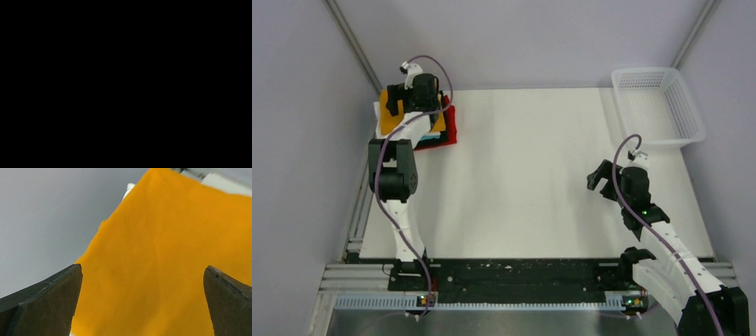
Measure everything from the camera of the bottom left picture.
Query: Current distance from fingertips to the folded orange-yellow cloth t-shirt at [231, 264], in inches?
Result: 5.0
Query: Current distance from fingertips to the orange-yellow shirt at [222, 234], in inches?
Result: 5.4
